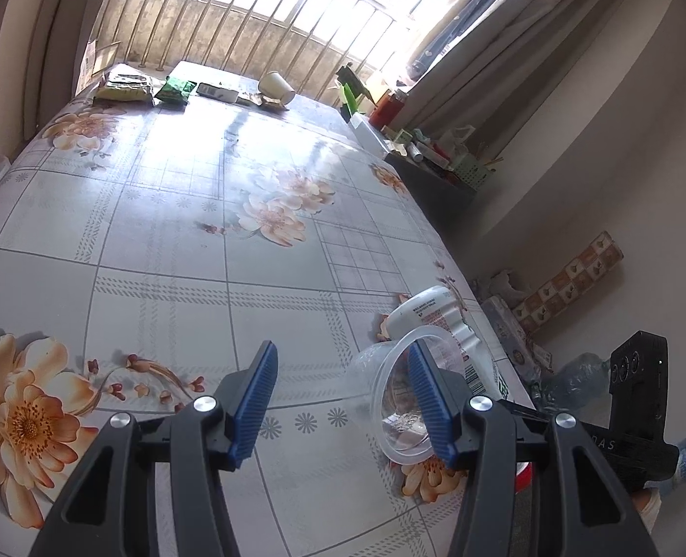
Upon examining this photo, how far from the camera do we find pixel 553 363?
1382 mm

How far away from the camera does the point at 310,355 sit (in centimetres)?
21.3

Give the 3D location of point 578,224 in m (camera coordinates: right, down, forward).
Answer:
(1.393, -0.313, 1.362)

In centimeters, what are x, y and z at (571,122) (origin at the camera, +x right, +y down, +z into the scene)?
(102.8, -70.1, 92.1)

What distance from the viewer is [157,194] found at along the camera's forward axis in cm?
22.4

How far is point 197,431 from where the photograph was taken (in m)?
0.065

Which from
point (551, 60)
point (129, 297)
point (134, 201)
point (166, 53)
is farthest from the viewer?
point (166, 53)

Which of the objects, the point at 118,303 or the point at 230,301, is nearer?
the point at 118,303

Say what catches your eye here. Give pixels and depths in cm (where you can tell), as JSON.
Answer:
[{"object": "clear plastic cup", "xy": [404, 405]}, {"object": "paper cup", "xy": [277, 87], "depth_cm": 63.0}]

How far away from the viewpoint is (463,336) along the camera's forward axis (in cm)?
20.7

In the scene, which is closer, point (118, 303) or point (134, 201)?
point (118, 303)

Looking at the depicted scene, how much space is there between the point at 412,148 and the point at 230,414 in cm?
114.3

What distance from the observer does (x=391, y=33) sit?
5.210 feet

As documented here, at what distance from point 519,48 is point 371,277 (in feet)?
4.587

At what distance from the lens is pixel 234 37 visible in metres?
1.423

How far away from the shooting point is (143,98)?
290 millimetres

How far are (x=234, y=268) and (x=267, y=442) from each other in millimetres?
133

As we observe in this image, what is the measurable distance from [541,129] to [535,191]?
0.322 metres
